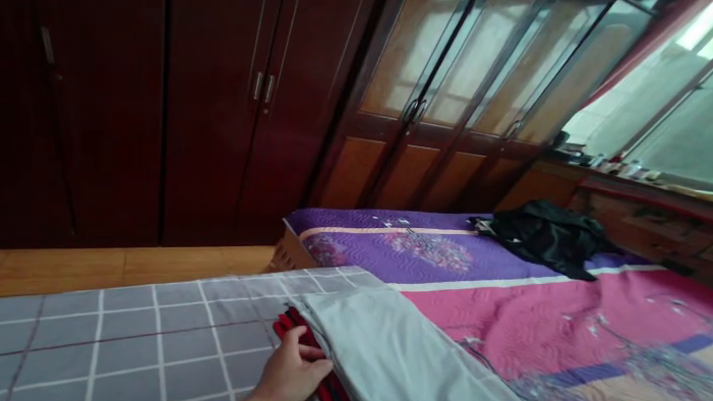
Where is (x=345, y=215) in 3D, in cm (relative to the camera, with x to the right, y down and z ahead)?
(-5.3, 8.7, 134.9)

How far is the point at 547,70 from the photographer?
6.650 feet

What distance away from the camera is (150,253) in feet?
4.75

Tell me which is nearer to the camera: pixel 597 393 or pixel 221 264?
pixel 597 393

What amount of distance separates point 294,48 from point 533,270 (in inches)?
57.60

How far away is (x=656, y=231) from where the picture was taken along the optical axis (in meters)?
2.06

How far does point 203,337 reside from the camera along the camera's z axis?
14.87 inches

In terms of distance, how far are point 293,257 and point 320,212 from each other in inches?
10.81

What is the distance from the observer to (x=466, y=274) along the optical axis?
1188 millimetres

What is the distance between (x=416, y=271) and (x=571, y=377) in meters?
0.49

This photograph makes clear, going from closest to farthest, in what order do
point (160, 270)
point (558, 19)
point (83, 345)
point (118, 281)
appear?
point (83, 345), point (118, 281), point (160, 270), point (558, 19)

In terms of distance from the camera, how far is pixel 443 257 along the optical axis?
126.1 cm

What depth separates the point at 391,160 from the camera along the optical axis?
73.08 inches

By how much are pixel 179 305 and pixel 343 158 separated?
140.0 centimetres

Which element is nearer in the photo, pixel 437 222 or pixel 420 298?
pixel 420 298

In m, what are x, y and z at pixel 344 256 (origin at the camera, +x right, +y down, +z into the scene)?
(-0.040, 0.248, 1.049)

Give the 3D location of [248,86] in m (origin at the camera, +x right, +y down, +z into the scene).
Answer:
(-0.437, -0.596, 1.319)

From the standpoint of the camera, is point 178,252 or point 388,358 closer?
point 388,358

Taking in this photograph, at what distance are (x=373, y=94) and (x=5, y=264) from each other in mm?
1948

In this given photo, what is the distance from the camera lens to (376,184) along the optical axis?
1880 mm

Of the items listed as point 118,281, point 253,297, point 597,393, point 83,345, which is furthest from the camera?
point 118,281

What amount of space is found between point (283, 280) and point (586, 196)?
2322mm

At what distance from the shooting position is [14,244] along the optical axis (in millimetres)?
1184
